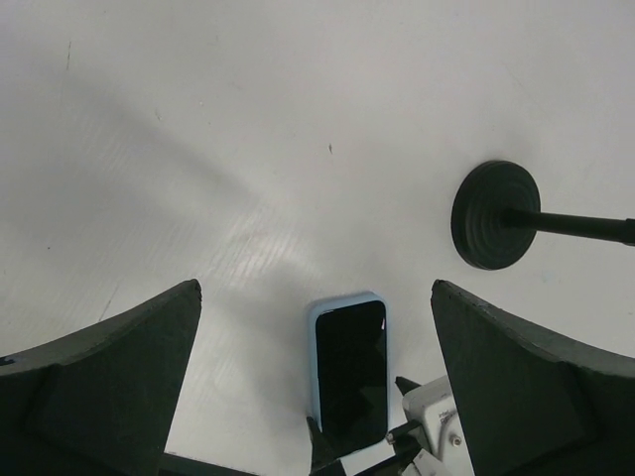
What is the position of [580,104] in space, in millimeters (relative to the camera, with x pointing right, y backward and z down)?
(292, -430, -156)

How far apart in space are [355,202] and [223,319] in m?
0.144

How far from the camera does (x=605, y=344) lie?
1.723 ft

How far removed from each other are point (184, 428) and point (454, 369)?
0.829ft

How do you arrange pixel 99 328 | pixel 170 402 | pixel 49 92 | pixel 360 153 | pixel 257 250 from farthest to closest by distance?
pixel 360 153 > pixel 257 250 > pixel 49 92 > pixel 170 402 > pixel 99 328

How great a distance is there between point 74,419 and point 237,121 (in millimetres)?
242

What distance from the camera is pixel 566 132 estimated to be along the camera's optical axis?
0.427 metres

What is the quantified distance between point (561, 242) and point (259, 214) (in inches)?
14.33

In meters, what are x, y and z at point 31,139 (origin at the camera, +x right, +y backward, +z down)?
(-0.175, -0.233, -0.064)

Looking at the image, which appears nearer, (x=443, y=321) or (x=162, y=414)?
(x=162, y=414)

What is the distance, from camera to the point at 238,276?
29.9 cm

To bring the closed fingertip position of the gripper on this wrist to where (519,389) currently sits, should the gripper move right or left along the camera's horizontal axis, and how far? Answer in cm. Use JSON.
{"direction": "right", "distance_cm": 4.5}

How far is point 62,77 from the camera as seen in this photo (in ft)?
0.770

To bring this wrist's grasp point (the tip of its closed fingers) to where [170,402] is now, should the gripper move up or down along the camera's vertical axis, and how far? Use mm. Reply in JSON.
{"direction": "down", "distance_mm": 31}

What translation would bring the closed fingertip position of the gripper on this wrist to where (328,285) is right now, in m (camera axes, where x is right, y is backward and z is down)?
(0.009, -0.183, 0.018)

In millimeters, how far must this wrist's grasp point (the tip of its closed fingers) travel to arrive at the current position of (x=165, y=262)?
166

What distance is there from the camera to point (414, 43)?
1.087 ft

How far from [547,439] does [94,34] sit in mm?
298

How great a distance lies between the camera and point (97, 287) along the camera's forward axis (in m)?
0.260

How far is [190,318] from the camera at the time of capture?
0.137 metres

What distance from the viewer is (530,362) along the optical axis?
8.0 centimetres

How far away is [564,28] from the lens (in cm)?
40.1

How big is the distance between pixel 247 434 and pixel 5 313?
19.7 centimetres

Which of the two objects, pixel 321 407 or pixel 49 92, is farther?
pixel 321 407

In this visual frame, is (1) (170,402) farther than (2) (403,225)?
No

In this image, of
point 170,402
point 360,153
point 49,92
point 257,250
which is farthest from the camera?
point 360,153

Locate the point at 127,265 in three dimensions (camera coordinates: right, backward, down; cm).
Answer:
(-13.2, -26.6, 1.4)
